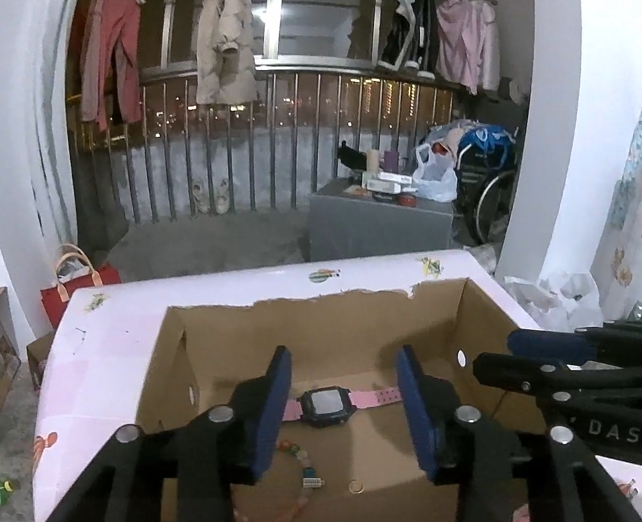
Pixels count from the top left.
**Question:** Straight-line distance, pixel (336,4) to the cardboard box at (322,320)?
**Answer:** Approx. 2.55 m.

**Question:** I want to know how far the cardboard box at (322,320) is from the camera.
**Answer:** Approx. 0.30 m.

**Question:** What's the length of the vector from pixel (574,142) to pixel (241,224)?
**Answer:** Approx. 1.95 m.

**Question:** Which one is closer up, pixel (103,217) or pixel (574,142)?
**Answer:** Pixel (574,142).

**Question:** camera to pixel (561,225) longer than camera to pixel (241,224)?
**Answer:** No.

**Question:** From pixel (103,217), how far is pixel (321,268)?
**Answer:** Approx. 2.10 m.

